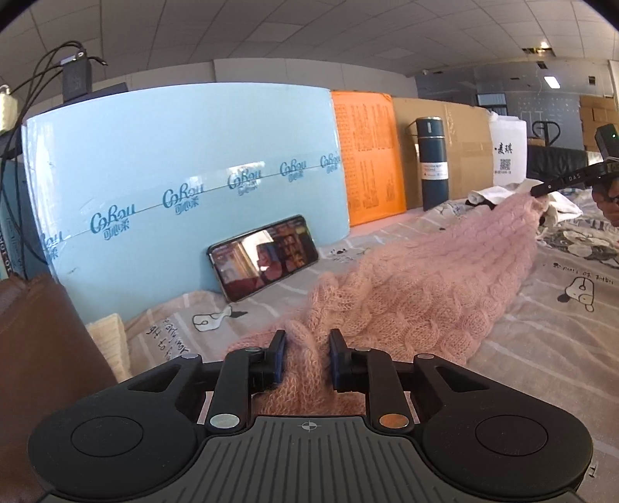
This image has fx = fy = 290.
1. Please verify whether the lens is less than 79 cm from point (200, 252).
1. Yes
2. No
1
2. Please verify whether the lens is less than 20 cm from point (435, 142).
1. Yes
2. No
2
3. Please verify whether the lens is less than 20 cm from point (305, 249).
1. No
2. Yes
1
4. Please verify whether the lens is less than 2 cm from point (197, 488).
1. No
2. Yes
1
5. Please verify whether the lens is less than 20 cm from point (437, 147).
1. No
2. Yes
1
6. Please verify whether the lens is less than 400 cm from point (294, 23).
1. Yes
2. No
1
